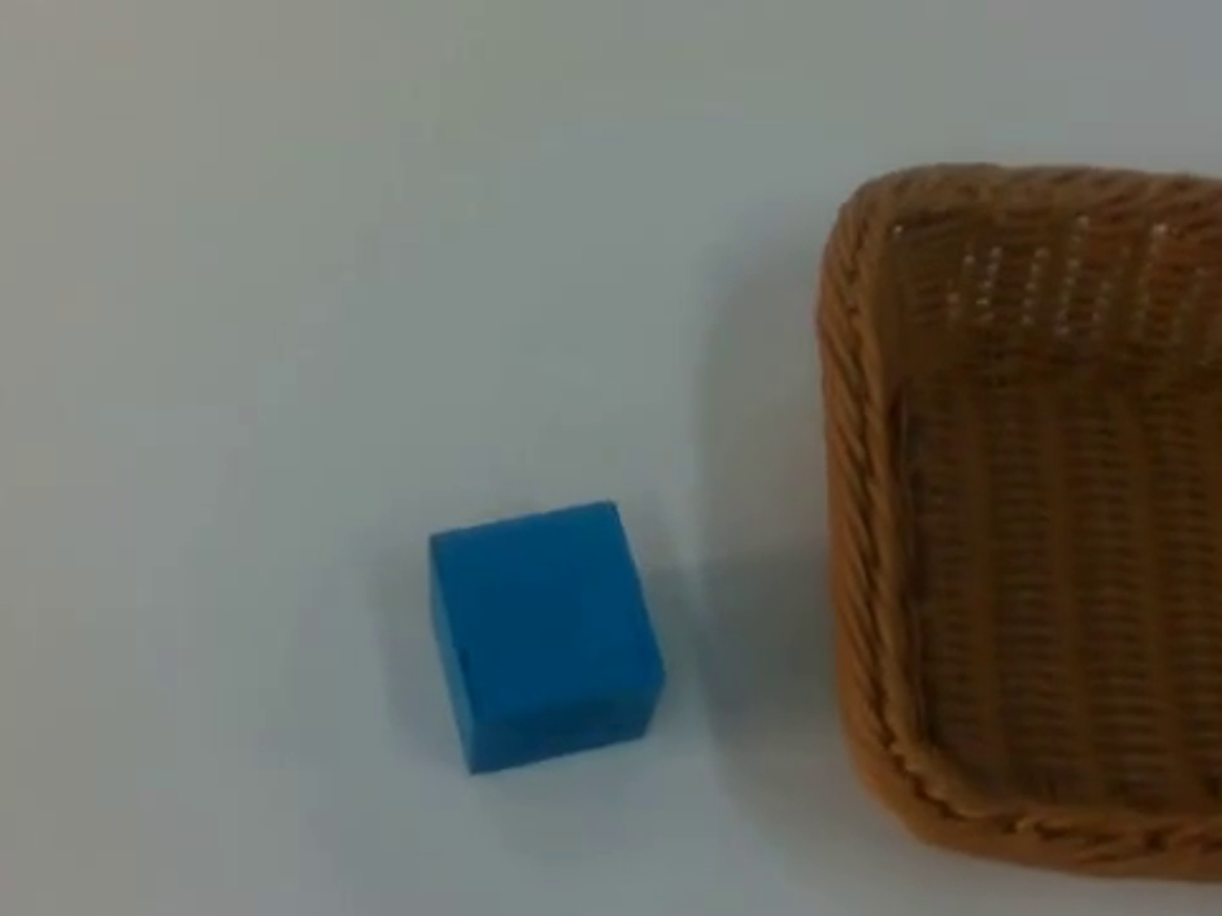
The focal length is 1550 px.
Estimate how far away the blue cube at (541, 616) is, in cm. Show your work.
True size ≈ 6.4 cm
Edges: (518, 516), (573, 753)
Apparent size = √((573 − 518)² + (753 − 516)²) = 243 px
Depth = focal length × true size ÷ apparent size = 1550 × 6.4 ÷ 243 = 40.8 cm
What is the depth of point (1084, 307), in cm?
45.1
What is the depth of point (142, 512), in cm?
43.5
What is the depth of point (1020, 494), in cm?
44.8
